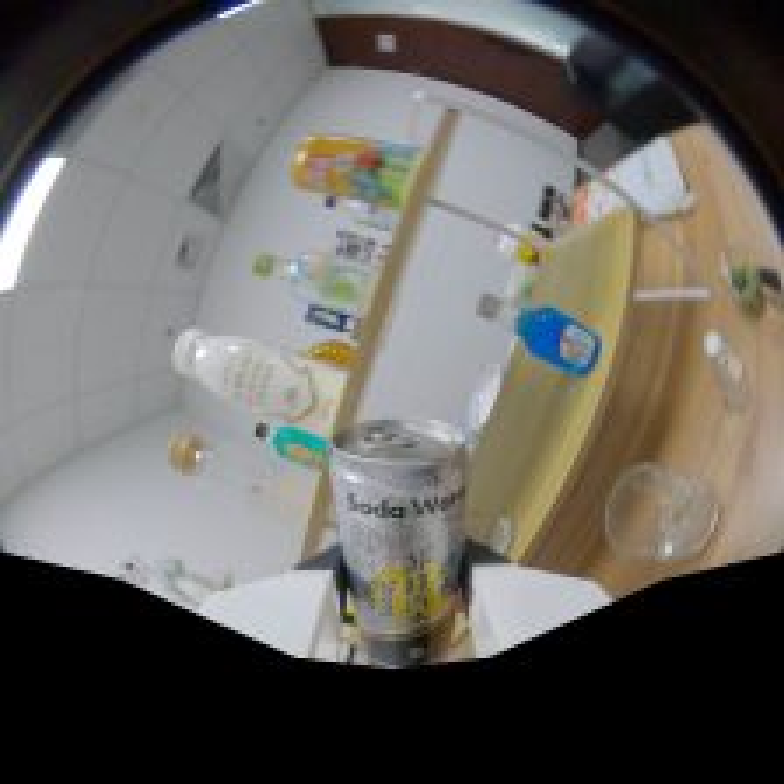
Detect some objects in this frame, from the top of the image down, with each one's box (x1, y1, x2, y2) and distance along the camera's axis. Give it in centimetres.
1. wooden shelf: [301, 108, 458, 560], 17.3 cm
2. orange snack canister: [294, 133, 420, 210], 16.8 cm
3. white plastic bottle: [326, 196, 399, 231], 27.2 cm
4. wooden shelf: [469, 210, 637, 560], 25.4 cm
5. clear bottle with green cap: [252, 248, 378, 318], 18.9 cm
6. blue liquid bottle: [476, 294, 602, 374], 19.1 cm
7. white plastic bottle: [172, 329, 346, 438], 19.6 cm
8. teal bottle: [256, 424, 329, 469], 32.6 cm
9. small clear bottle: [168, 430, 273, 511], 22.1 cm

